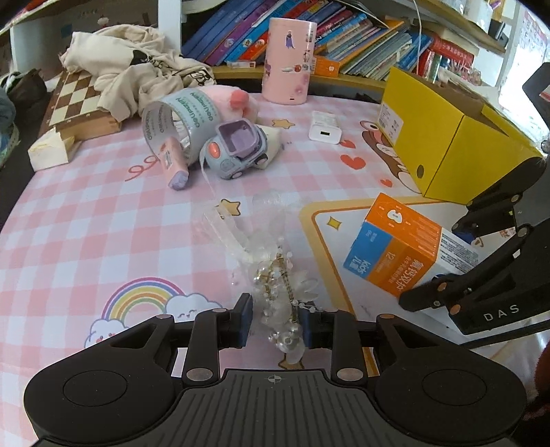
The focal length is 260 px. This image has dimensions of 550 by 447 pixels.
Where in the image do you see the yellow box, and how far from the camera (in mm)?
(457,138), 216 mm

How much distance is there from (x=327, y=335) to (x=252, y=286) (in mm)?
55

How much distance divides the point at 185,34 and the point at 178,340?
58.8 cm

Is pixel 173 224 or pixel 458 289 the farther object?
pixel 173 224

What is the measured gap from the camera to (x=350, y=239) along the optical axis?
0.223 metres

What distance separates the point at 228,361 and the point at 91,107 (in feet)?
1.278

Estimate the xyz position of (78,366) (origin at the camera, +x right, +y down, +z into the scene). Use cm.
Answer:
(-5.7, 3.7, 5.1)

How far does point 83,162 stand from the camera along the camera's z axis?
10.58 inches

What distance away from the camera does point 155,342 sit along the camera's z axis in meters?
0.072

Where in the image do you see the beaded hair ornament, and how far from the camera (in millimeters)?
(280, 292), 135 millimeters

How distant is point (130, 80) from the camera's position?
0.279 m

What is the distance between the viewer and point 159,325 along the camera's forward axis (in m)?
0.084

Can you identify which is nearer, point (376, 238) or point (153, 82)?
point (376, 238)

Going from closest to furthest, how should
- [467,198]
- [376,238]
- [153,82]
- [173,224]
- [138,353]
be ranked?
1. [138,353]
2. [376,238]
3. [173,224]
4. [467,198]
5. [153,82]

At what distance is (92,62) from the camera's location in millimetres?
236

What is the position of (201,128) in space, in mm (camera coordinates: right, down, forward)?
(-71, -105, 224)

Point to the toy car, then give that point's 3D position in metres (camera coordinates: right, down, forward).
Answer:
[235, 151], at (-0.036, -0.076, 0.217)

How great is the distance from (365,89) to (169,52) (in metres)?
0.437

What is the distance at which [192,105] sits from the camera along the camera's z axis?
21.5cm

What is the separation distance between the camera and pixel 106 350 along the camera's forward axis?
61mm

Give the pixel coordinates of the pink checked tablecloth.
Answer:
[86,224]
